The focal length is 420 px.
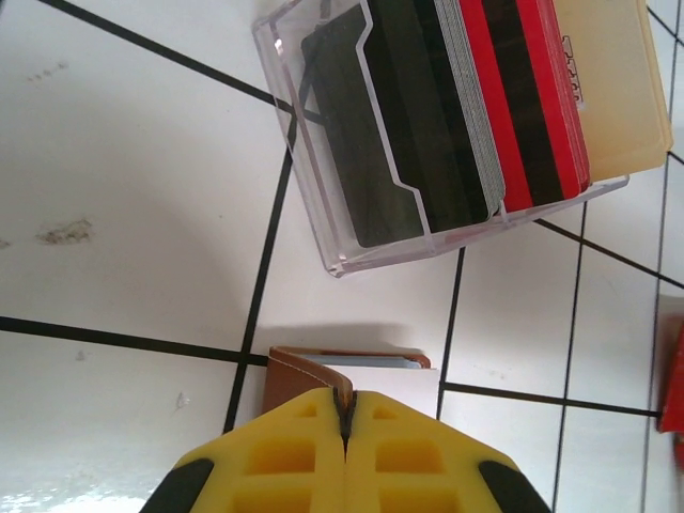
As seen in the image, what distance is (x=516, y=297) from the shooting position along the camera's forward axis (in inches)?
9.18

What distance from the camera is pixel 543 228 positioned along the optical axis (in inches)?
9.72

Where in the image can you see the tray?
(322, 229)

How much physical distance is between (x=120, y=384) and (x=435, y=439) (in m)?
0.111

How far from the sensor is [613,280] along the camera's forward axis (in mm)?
282

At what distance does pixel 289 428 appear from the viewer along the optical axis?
0.074 m

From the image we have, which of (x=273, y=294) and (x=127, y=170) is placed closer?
(x=127, y=170)

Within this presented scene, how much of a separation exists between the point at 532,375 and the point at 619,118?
14.2cm

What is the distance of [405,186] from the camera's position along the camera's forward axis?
0.145 meters

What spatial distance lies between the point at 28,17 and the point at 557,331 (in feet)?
0.921

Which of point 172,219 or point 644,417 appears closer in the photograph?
point 172,219

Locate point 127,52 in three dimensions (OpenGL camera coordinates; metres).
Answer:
(-0.072, 0.070, -0.142)

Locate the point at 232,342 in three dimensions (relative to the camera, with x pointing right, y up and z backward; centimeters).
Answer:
(-3.9, -3.1, -15.5)

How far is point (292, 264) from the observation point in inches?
6.62

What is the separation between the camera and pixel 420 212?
14.4cm

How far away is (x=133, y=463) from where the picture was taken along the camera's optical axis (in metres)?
0.137

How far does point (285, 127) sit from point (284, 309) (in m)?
0.072

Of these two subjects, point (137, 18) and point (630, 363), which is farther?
point (630, 363)

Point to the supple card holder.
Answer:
[305,376]
